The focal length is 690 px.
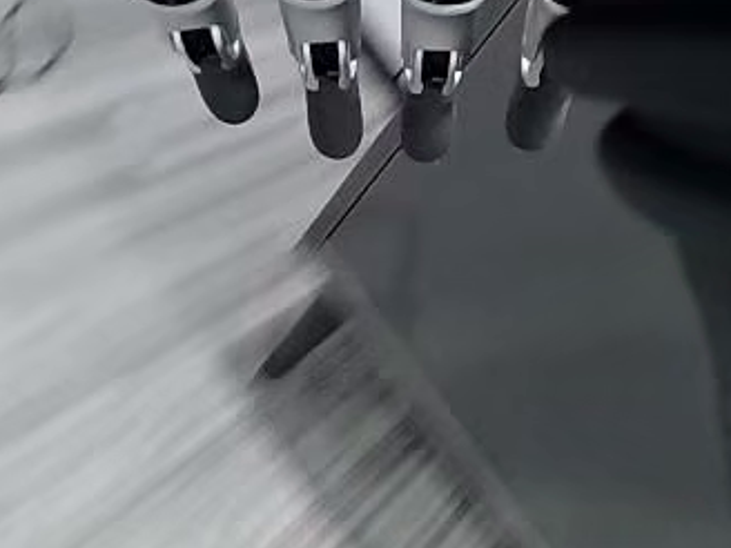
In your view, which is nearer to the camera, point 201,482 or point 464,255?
point 464,255

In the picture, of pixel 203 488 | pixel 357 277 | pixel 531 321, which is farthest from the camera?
pixel 203 488

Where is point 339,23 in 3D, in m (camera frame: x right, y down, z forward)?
(-0.005, -0.050, 0.137)

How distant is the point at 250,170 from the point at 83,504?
0.412 m

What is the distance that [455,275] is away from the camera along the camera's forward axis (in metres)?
0.418

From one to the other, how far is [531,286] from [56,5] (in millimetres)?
695

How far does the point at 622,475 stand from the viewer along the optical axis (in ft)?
1.285

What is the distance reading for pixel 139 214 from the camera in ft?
2.412

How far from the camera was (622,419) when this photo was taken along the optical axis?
0.377 meters

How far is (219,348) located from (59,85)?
34.1 cm

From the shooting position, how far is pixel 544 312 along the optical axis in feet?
1.259

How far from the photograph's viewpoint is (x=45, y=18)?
31.05 inches

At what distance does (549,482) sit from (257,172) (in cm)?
53.8

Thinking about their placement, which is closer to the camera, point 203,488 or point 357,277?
point 357,277

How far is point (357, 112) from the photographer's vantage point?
170mm

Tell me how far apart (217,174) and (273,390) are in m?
0.266

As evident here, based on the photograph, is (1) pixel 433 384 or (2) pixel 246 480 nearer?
(1) pixel 433 384

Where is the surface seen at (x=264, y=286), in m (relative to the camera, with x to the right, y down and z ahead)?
(-0.113, 0.014, 0.769)

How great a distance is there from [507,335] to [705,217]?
35.0 cm

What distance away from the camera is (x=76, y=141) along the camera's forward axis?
73.8 centimetres

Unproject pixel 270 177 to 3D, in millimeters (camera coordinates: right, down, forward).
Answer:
(-118, -119, 844)

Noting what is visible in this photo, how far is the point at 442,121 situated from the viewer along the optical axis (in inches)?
6.50

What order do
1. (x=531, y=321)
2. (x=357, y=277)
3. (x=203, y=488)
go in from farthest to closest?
(x=203, y=488) → (x=357, y=277) → (x=531, y=321)
